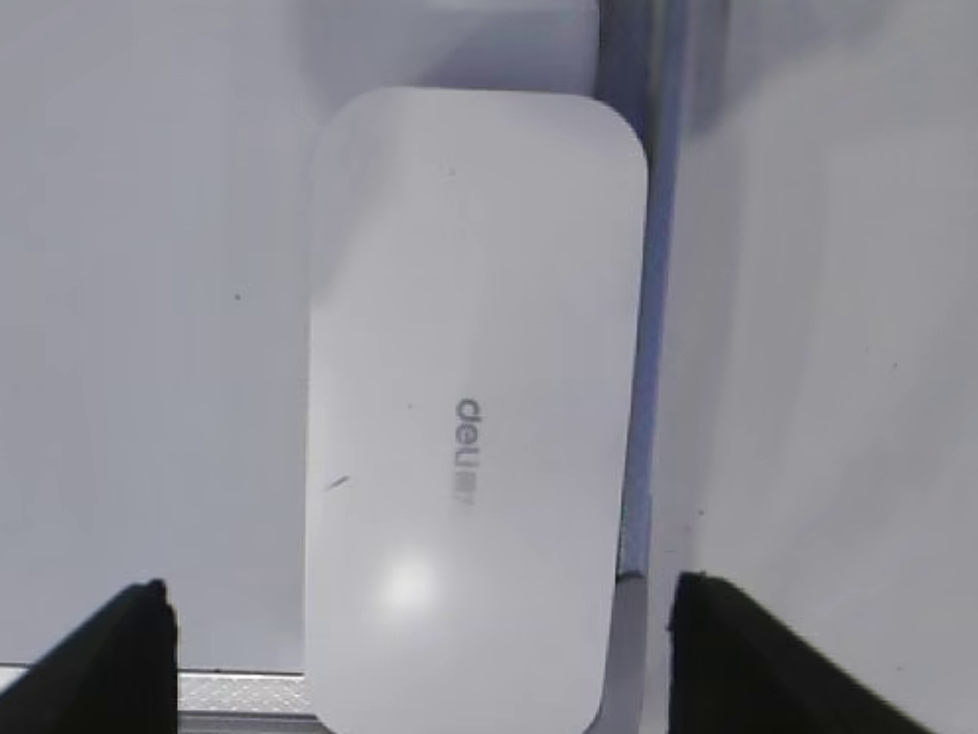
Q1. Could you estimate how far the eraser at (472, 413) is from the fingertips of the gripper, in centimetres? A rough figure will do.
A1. Approximately 7 centimetres.

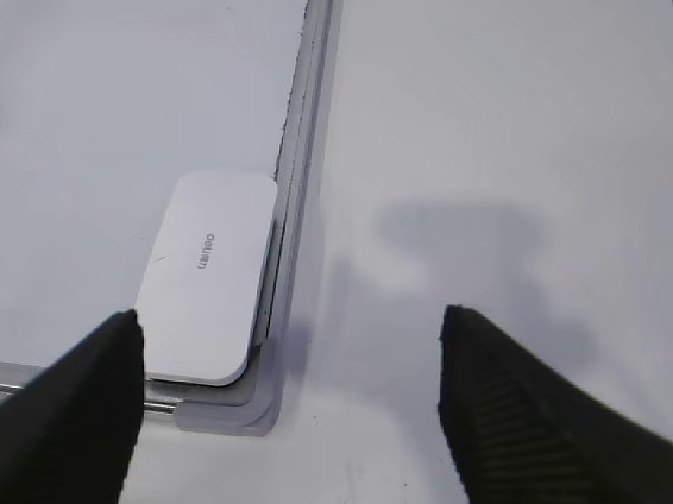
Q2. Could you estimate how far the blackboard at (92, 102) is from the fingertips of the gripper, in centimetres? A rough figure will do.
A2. Approximately 36 centimetres.

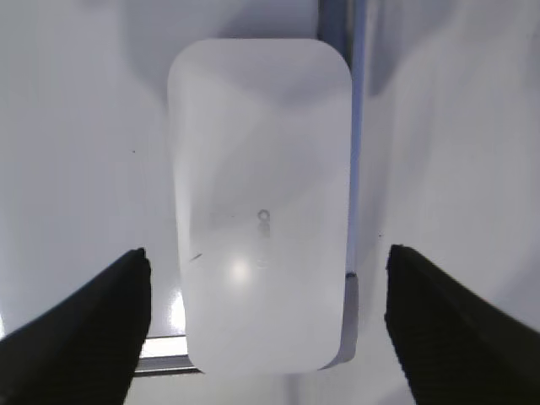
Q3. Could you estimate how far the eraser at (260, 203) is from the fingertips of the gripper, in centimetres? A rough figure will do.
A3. Approximately 3 centimetres.

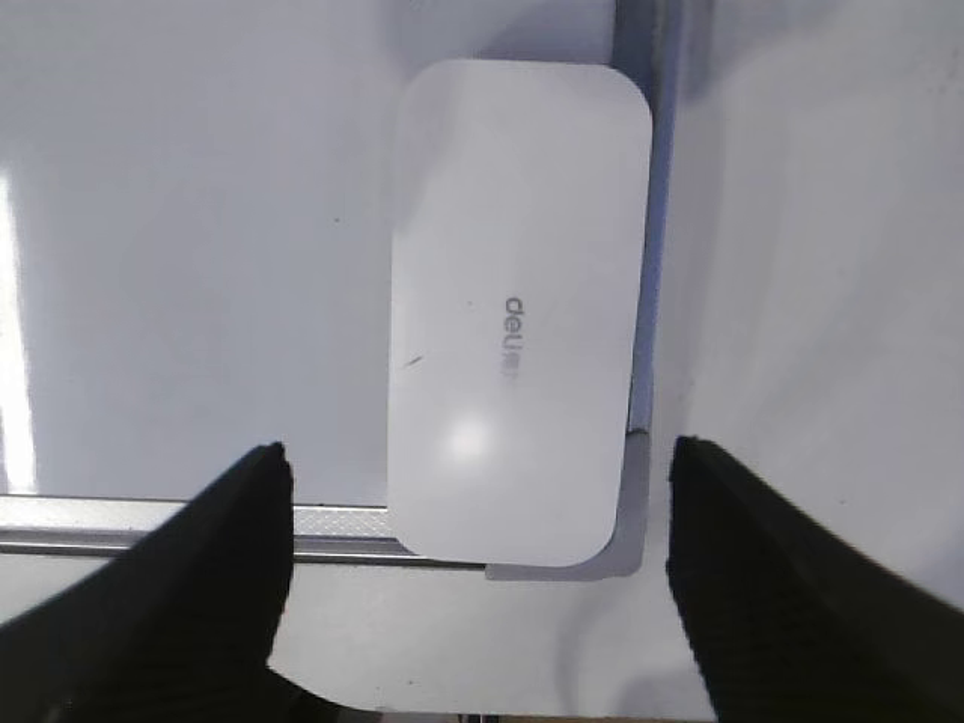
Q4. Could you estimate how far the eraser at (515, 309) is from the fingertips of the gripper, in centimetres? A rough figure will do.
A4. Approximately 7 centimetres.

